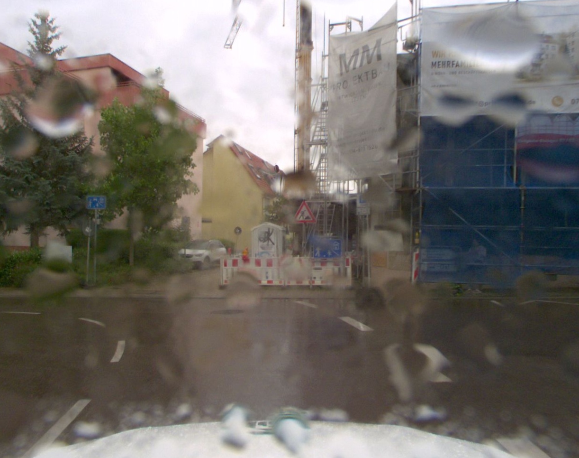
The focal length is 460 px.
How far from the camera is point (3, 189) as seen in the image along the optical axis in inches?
740

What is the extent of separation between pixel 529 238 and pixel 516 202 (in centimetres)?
99

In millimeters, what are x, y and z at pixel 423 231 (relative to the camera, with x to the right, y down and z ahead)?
(3591, 80, 12760)

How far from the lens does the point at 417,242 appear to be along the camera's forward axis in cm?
1267

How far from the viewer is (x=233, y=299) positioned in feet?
50.7

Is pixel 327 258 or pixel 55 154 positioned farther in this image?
pixel 55 154

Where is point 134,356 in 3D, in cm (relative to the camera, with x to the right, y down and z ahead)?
(-223, 179, 635)

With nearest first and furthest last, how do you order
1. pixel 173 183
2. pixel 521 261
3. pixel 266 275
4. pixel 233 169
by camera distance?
pixel 521 261 → pixel 266 275 → pixel 173 183 → pixel 233 169

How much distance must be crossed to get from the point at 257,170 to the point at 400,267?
3187cm

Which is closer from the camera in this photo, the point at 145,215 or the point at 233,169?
the point at 145,215

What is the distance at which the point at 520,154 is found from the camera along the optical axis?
1347 centimetres

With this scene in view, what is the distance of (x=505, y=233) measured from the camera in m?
14.2

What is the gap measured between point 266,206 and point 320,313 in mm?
29297

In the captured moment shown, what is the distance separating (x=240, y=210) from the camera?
41.2 metres

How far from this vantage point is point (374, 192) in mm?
15918

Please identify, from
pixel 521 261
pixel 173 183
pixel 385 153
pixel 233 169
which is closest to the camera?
pixel 521 261

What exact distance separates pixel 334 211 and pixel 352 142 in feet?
16.7

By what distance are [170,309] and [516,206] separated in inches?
366

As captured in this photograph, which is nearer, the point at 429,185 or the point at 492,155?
the point at 429,185

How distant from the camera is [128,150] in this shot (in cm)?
1833

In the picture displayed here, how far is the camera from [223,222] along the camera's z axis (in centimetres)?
4156

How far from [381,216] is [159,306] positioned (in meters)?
8.06

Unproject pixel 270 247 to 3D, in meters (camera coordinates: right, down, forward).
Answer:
(-0.71, 0.66, 16.10)
